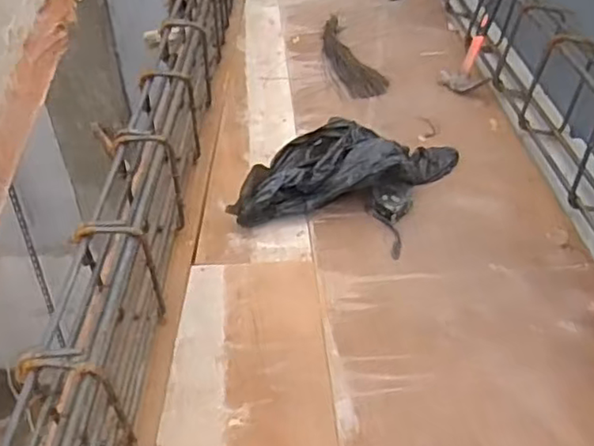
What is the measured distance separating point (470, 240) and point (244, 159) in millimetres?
392

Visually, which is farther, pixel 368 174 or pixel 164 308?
pixel 368 174

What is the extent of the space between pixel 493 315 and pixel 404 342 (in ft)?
0.414

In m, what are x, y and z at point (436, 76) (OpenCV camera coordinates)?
(0.273, -0.286, 1.232)

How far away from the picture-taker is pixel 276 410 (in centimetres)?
72.8

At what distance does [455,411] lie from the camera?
720 millimetres

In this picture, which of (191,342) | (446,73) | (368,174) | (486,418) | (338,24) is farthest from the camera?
(338,24)

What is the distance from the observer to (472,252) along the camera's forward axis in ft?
3.007

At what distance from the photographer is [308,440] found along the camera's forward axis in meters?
0.703

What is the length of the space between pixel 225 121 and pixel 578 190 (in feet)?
1.982

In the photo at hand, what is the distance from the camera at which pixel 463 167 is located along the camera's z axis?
1.036 metres

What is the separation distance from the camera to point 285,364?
77.5cm

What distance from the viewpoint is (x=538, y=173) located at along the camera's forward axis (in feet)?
3.298

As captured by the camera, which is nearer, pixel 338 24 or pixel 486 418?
pixel 486 418

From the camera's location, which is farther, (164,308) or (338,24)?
(338,24)

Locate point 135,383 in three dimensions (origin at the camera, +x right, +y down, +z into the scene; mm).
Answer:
(-186, 185, 720)

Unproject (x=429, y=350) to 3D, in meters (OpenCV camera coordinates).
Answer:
(0.164, 0.159, 0.784)

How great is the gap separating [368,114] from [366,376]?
1.909 ft

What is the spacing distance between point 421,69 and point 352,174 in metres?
0.431

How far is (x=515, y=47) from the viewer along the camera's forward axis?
1.282m

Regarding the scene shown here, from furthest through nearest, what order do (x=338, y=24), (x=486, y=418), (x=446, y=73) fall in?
1. (x=338, y=24)
2. (x=446, y=73)
3. (x=486, y=418)

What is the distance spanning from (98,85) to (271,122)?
1.827 m

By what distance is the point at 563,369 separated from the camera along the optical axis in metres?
0.755
